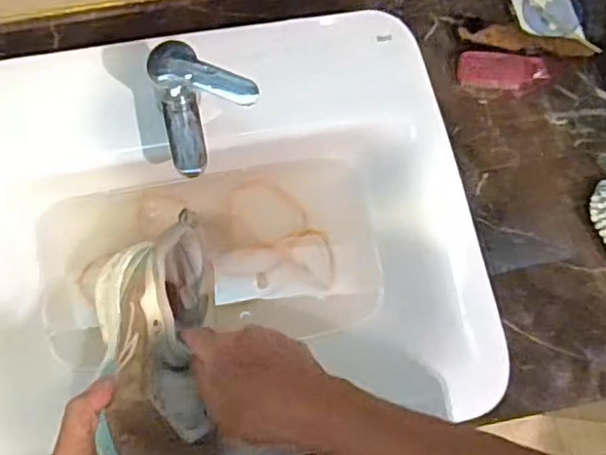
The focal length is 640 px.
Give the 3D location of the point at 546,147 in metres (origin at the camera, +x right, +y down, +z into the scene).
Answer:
(0.305, -0.102, 0.821)

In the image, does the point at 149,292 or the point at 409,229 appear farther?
the point at 409,229

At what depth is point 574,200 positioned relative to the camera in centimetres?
80.7

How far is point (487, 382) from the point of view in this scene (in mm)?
636

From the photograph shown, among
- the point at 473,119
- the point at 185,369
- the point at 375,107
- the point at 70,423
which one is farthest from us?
the point at 473,119

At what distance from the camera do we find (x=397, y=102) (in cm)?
70.3

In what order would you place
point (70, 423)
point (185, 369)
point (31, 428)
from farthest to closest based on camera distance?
1. point (31, 428)
2. point (185, 369)
3. point (70, 423)

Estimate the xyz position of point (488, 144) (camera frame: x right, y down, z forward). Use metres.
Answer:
(0.234, -0.106, 0.819)

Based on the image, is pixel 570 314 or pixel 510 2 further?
pixel 510 2

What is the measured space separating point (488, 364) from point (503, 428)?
2.950 feet

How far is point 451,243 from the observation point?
681 millimetres

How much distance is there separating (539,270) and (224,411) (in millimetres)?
451

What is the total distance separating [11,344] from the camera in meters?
0.646

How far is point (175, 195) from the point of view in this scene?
738 mm

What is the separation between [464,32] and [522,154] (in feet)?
0.568

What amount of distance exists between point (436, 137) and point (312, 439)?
0.357 metres

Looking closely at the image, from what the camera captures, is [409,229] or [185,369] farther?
[409,229]

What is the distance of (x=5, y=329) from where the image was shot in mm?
645

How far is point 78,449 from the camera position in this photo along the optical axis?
1.564 feet

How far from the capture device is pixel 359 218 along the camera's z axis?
0.732 metres

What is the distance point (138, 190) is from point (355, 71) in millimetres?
285

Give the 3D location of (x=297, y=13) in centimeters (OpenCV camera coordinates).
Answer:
(-0.7, -27.1, 78.7)

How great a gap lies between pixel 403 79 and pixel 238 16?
224 millimetres
